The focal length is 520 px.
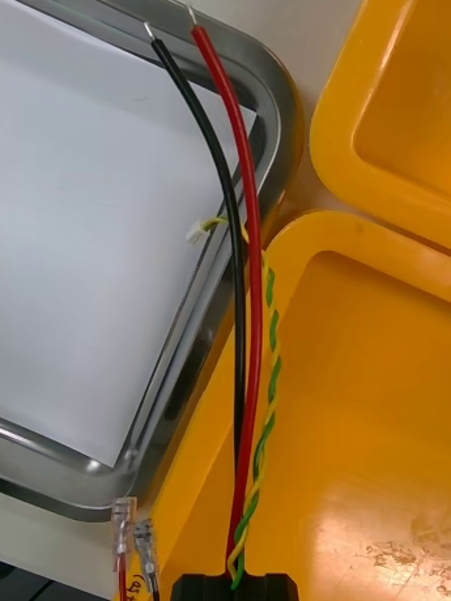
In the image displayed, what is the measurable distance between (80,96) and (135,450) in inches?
7.22

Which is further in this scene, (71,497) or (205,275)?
(71,497)

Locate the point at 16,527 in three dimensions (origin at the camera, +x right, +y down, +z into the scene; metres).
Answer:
(-0.137, 0.149, 0.329)

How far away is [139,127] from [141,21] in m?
0.048

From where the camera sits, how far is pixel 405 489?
11.45 inches

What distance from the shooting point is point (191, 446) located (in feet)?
0.726

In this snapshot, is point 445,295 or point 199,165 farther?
point 199,165

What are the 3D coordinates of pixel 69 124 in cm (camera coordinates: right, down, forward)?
(-7.3, -8.3, 25.1)

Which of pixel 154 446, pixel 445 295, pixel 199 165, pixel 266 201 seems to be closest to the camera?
pixel 445 295

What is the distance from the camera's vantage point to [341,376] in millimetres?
275

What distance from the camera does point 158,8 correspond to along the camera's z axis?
0.684 ft

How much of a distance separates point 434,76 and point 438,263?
0.096m

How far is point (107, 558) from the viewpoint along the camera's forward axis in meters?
0.329

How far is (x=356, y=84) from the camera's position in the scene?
17.6 centimetres

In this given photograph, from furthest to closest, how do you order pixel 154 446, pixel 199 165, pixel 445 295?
pixel 154 446
pixel 199 165
pixel 445 295

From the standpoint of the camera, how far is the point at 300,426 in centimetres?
28.6

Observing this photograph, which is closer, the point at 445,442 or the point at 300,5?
the point at 300,5

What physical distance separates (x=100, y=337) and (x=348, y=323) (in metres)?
0.133

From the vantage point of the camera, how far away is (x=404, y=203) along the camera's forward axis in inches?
7.28

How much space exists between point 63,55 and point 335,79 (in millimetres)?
134

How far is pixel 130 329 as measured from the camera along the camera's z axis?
10.95 inches

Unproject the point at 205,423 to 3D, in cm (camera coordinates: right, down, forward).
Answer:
(-0.8, 5.3, 21.8)

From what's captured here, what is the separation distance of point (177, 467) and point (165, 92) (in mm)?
170
